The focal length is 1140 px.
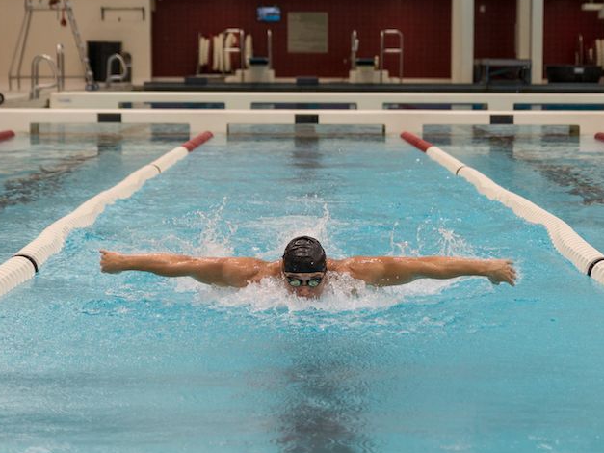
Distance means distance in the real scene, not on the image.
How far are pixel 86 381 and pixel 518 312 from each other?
1718 millimetres

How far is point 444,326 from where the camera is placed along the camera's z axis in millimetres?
4033

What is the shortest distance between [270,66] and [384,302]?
17552 millimetres

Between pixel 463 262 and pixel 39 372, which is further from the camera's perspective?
pixel 463 262

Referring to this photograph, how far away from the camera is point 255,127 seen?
14.1 meters

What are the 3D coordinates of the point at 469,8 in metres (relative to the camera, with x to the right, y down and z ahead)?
(2.86, -3.72, 19.59)

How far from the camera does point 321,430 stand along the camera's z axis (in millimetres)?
2895

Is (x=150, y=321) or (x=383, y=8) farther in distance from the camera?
(x=383, y=8)

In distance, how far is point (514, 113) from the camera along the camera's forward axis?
12586mm

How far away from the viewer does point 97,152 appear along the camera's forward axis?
35.4ft

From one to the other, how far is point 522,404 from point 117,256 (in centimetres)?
178

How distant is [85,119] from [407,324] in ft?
27.8

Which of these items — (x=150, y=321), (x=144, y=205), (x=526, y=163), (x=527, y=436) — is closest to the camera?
(x=527, y=436)

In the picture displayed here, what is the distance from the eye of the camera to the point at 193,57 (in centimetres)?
2183

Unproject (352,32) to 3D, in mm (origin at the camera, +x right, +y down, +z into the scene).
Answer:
(949, -3673, 21731)

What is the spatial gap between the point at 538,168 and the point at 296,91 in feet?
27.3

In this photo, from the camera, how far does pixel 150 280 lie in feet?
15.5

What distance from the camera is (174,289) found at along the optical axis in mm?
4538

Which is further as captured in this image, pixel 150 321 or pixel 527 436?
pixel 150 321

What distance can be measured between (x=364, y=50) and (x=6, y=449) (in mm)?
19727

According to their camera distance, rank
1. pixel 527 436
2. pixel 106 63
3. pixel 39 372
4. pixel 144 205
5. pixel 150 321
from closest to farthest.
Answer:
pixel 527 436 → pixel 39 372 → pixel 150 321 → pixel 144 205 → pixel 106 63

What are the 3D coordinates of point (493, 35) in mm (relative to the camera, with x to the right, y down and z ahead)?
(3667, -3655, 21944)

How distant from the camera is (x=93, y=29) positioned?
2127 cm
